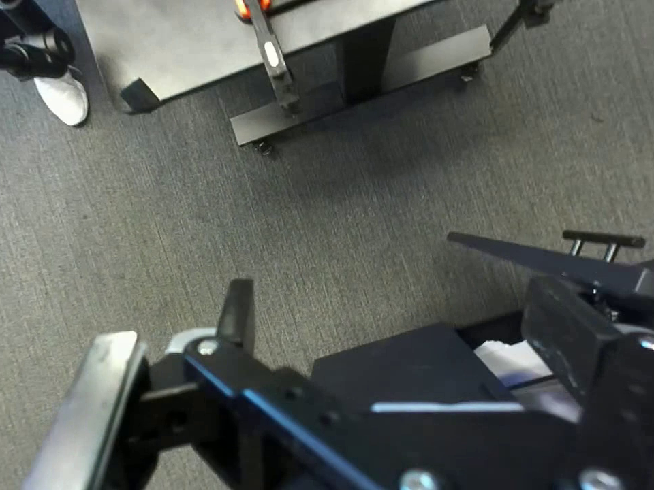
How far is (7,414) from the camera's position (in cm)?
134.2

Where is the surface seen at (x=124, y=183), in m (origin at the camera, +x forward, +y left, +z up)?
(1.282, 0.529, 0.161)

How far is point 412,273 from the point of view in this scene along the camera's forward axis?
122.7cm

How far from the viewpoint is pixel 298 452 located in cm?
8.2

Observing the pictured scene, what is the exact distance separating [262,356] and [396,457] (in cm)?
123.7

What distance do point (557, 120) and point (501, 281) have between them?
1.289 feet

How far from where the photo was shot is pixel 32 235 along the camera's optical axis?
1.311 m

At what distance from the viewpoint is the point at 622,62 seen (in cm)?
116.3

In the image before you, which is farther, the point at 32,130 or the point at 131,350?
the point at 32,130

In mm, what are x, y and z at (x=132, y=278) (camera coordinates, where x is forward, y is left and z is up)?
(1294, 513, -89)

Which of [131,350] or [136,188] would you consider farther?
[136,188]

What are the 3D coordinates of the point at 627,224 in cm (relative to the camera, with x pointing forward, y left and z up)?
(118.2, -68.8, 4.6)

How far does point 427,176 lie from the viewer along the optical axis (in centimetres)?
121.0

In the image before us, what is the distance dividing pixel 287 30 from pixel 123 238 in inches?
39.21

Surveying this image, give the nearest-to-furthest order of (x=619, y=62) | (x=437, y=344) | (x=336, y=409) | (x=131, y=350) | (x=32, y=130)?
(x=336, y=409) < (x=131, y=350) < (x=437, y=344) < (x=619, y=62) < (x=32, y=130)

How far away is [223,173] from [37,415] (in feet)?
2.766

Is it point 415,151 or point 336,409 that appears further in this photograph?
point 415,151

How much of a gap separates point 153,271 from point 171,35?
0.926m

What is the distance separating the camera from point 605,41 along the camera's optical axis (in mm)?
1163

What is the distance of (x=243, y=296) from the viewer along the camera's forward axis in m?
0.141

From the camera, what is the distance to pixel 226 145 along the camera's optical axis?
4.105ft

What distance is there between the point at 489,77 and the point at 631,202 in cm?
43.2

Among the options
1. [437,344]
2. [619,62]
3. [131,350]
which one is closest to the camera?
[131,350]
